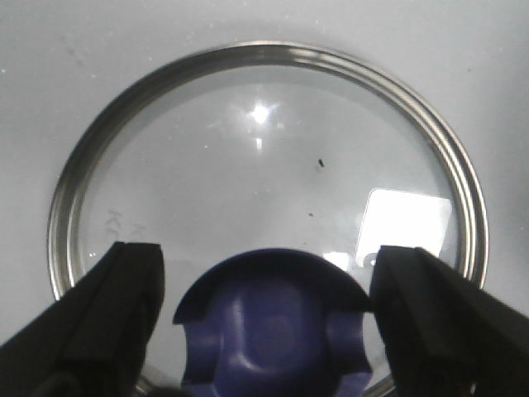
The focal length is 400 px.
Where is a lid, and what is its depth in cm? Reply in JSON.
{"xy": [246, 146], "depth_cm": 15.7}
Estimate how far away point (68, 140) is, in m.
0.156
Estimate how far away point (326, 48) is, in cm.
14.8
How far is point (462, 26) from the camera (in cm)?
14.7
